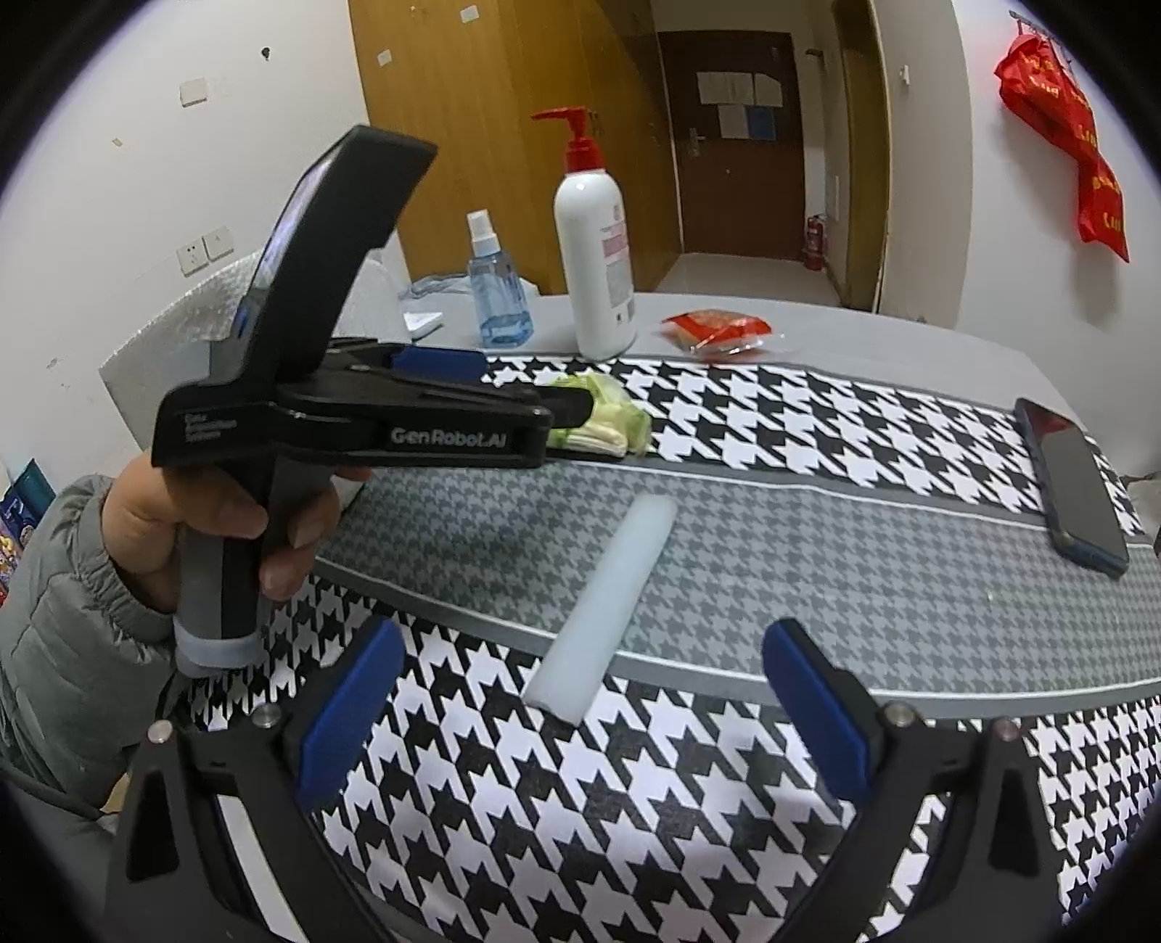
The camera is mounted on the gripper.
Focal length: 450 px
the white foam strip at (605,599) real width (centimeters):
2.3
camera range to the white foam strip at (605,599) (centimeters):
16.7
